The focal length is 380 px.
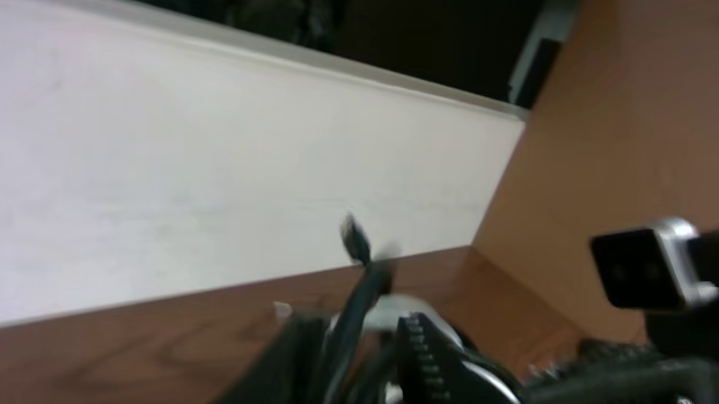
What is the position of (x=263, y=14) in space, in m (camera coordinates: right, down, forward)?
(-0.134, -0.262, 0.522)

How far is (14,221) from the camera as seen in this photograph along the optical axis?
393mm

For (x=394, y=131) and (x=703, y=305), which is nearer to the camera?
(x=703, y=305)

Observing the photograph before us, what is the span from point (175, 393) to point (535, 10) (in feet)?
3.278

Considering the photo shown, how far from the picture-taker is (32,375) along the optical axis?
0.395 meters

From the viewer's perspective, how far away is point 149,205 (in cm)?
47.0

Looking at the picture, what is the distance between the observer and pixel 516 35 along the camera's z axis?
2.815 feet

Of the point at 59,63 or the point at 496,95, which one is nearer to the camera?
the point at 59,63

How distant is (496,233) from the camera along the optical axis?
0.982 m

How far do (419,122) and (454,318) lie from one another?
0.379m

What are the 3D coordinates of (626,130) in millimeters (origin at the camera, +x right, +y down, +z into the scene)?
(537, -144, 746)

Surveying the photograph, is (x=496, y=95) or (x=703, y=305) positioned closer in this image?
(x=703, y=305)

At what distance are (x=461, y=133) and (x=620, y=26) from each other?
37.9cm

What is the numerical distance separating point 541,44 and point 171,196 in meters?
0.856

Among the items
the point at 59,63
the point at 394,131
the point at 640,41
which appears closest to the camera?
the point at 59,63

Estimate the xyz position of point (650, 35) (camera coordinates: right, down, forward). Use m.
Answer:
(0.555, -0.318, 0.709)

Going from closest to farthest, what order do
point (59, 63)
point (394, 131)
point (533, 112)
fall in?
point (59, 63)
point (394, 131)
point (533, 112)

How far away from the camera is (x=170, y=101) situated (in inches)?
16.83

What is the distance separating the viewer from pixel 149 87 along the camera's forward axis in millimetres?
409

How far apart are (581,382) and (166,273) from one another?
52.4 centimetres

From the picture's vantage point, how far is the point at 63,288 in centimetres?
45.5

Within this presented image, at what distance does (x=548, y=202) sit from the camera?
87.3 centimetres

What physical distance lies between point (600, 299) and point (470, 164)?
0.397 metres
